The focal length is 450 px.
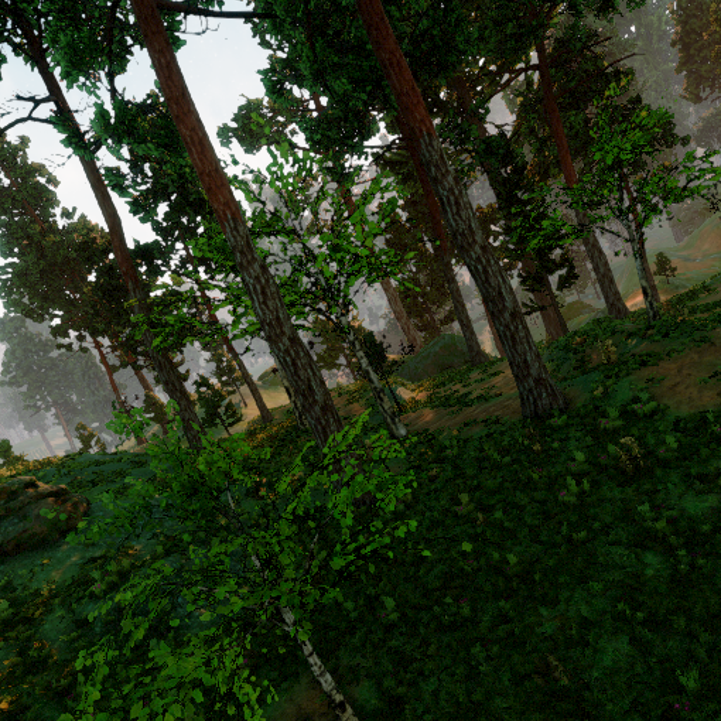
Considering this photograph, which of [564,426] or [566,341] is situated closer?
[564,426]

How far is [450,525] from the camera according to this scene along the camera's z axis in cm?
1073

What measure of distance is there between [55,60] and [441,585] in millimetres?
18250

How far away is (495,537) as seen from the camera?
9.47m

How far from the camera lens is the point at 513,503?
33.7 feet

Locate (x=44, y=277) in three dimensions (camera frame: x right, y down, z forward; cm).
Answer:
(-3707, -960, 5284)

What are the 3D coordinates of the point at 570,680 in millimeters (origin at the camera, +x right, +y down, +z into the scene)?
(2772, 4241, 5913)

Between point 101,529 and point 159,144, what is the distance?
49.8ft

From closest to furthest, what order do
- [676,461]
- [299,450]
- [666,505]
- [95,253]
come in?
[666,505] < [676,461] < [299,450] < [95,253]

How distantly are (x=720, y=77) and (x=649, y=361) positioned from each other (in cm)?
8924

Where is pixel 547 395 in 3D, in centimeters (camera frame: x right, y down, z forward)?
(564, 107, 1369)

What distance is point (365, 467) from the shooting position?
6.45 metres

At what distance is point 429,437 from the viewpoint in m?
16.6

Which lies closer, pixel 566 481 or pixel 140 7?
pixel 566 481

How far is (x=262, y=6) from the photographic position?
16736 millimetres

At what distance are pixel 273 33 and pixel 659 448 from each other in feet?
60.3

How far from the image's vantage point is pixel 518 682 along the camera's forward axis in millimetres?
6255

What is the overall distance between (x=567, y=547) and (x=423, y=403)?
1474cm

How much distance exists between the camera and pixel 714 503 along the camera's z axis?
769 centimetres

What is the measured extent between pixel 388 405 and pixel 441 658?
1156cm

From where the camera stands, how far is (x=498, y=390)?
19629 mm

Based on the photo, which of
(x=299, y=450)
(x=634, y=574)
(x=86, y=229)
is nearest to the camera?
(x=634, y=574)

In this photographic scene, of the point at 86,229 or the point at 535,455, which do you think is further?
the point at 86,229
